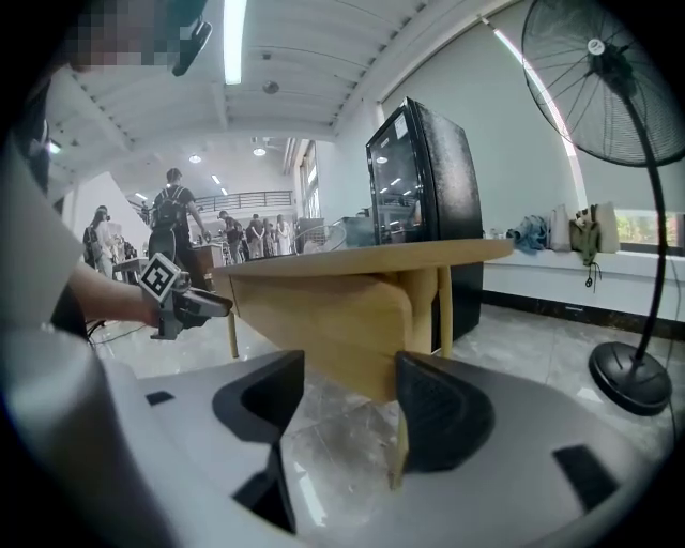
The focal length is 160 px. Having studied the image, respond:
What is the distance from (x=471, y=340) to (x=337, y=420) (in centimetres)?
67.6

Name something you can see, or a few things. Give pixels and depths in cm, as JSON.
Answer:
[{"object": "black cabinet", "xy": [423, 182], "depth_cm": 50.4}]

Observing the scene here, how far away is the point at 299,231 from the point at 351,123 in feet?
6.876

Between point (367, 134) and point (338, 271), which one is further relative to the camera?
point (367, 134)

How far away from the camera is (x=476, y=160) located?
3.138ft

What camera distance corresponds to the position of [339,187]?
9.319 ft

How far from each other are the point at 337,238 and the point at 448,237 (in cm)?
139.3

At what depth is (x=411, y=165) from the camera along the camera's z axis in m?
0.532

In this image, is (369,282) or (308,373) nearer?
(369,282)

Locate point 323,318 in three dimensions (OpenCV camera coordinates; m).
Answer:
(-0.022, 0.042, 0.140)

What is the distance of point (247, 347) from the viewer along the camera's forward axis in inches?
30.46

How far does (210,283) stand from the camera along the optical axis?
178.2cm

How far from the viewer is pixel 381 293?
103 mm

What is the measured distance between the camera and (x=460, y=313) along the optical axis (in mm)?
624

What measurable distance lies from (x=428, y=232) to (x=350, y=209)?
7.403 ft

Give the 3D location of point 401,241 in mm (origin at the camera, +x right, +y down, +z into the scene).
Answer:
(233, -132, 674)

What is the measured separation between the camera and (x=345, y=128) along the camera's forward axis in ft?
7.506
